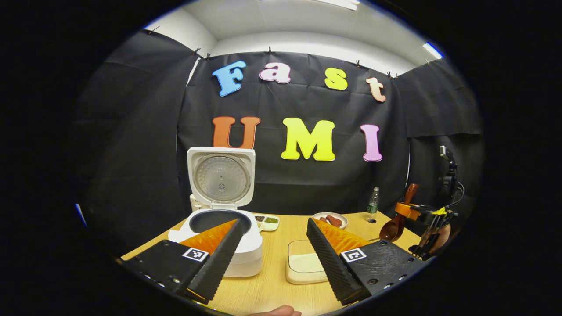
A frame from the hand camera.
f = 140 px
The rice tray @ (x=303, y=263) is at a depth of 324mm.
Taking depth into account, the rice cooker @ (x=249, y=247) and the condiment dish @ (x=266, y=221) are 433mm apart.
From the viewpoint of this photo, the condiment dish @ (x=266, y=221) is 638mm away.
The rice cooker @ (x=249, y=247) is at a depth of 231mm.
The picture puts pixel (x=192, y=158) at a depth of 382mm.
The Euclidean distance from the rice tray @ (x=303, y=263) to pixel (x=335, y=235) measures 375mm.
